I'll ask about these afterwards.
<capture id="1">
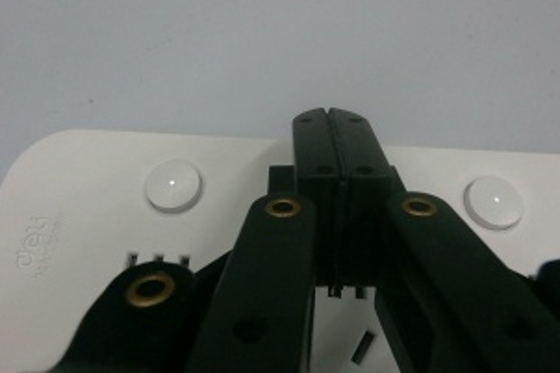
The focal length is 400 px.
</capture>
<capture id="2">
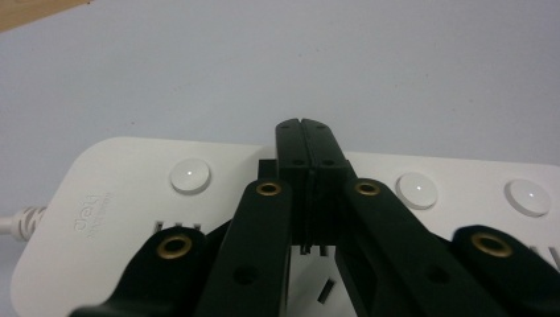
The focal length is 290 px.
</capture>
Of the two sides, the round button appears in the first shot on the right.
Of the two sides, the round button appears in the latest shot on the left.
